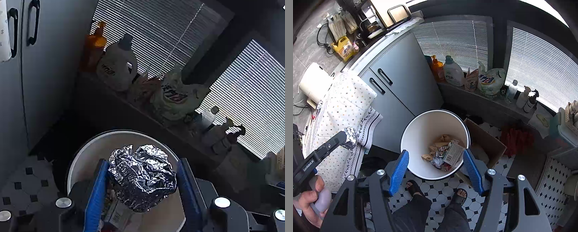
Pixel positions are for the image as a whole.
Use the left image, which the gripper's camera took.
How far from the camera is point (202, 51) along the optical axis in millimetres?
749

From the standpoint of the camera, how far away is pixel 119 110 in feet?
3.087

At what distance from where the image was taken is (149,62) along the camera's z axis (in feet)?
2.841

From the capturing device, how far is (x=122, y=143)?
429 mm

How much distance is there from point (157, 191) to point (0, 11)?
343 mm

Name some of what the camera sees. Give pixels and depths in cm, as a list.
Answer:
- white trash bin [82, 159]: 37.1 cm

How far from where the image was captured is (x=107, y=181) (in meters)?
0.118

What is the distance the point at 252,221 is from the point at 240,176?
3.266 feet

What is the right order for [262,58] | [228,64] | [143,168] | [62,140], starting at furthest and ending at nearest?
[62,140]
[228,64]
[262,58]
[143,168]

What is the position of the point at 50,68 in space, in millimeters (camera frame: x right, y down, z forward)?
(-301, -154, 621)

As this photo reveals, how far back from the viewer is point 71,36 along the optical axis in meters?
0.605

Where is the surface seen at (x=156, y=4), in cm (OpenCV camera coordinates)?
(5.3, -41.4, 69.4)

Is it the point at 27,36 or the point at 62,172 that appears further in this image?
the point at 62,172

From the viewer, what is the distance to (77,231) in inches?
2.51

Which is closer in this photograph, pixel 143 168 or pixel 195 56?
pixel 143 168

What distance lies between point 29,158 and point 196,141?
0.837m

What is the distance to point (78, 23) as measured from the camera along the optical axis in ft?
1.957

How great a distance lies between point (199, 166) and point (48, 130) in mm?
771
